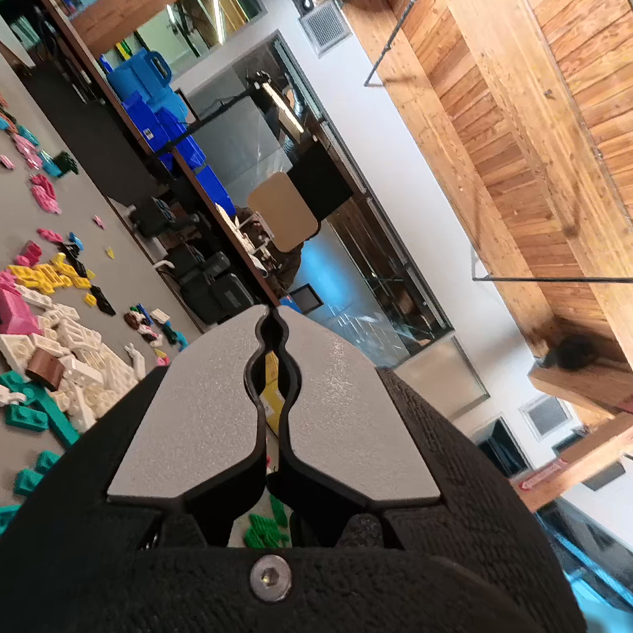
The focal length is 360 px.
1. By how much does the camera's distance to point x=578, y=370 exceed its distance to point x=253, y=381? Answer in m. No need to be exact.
4.1
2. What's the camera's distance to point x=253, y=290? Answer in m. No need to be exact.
1.9
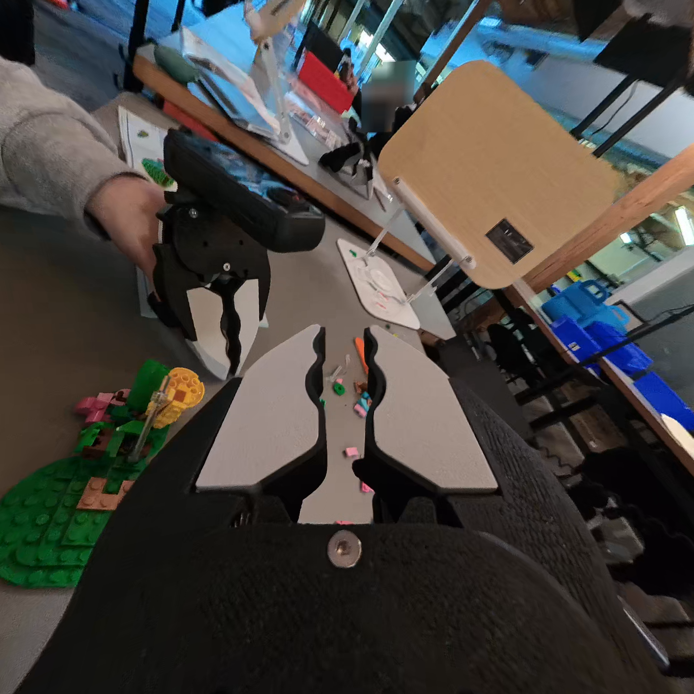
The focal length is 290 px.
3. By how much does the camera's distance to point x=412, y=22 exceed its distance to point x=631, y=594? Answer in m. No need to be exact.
3.1
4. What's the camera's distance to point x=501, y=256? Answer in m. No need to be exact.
0.5
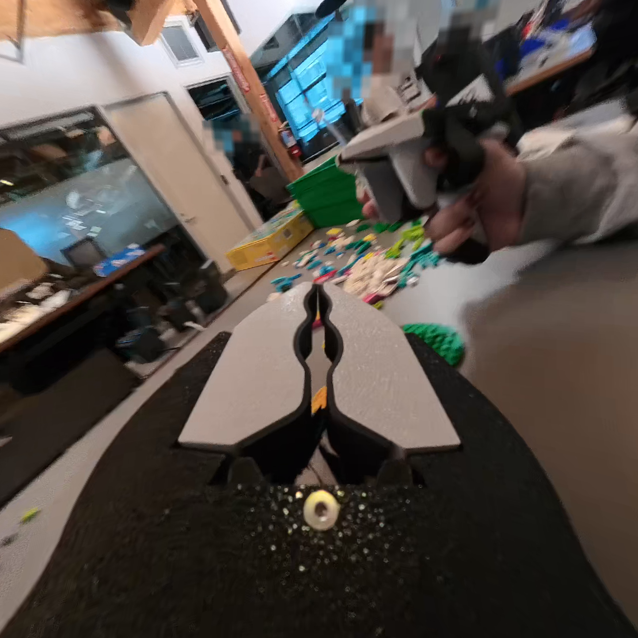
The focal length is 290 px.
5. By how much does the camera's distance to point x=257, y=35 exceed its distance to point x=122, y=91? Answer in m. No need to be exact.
0.6
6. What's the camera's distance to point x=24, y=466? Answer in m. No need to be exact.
0.5
